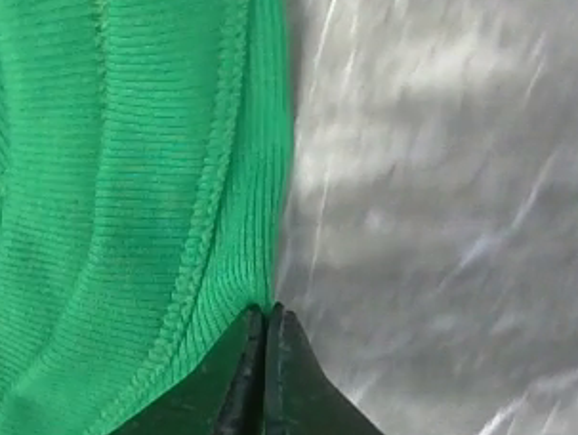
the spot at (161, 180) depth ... 14.6 centimetres
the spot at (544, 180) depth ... 14.0 centimetres
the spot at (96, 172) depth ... 14.8 centimetres
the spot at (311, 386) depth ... 10.1 centimetres
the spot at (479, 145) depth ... 14.0 centimetres
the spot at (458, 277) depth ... 14.8 centimetres
